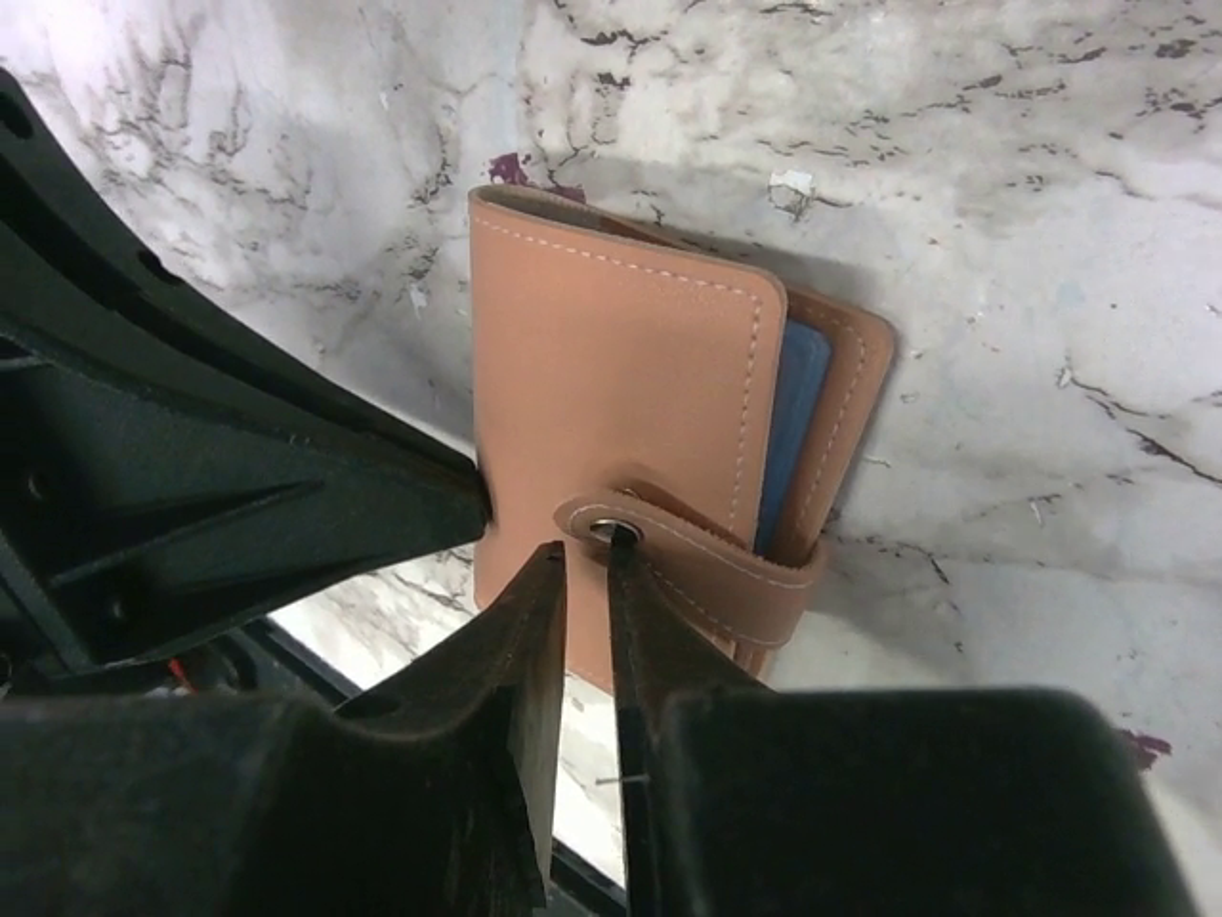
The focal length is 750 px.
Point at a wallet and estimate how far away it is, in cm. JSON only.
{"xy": [631, 344], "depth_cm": 12.4}
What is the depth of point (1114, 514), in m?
0.11
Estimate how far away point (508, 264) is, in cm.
13.3
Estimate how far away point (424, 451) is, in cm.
16.6
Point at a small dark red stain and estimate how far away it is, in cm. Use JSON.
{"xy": [1148, 746], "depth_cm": 11.8}
